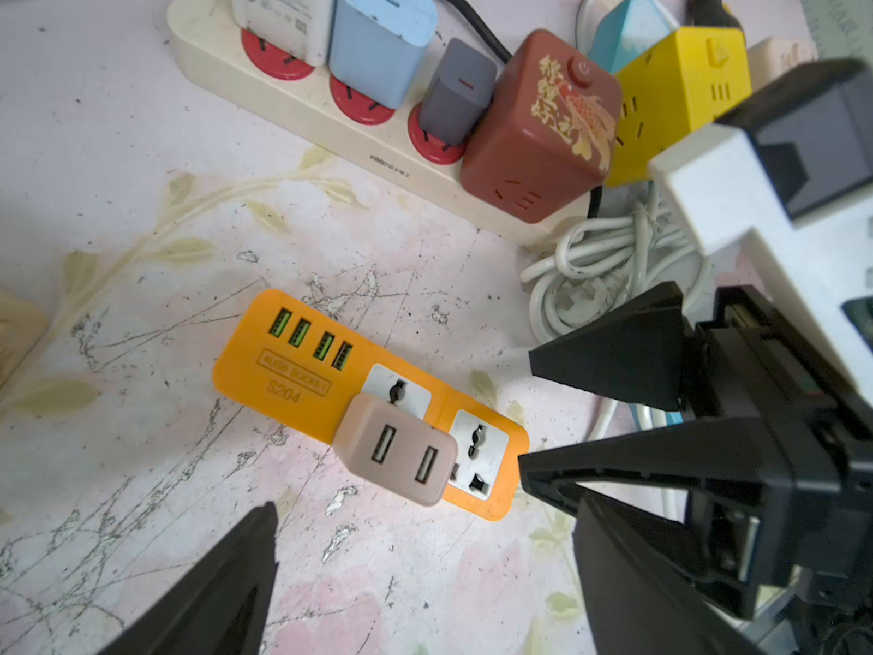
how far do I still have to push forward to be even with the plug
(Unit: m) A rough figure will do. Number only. 0.04
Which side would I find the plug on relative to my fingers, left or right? left
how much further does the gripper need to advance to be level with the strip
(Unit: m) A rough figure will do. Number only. 0.08
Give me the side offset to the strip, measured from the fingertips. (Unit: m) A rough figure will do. left: 0.06
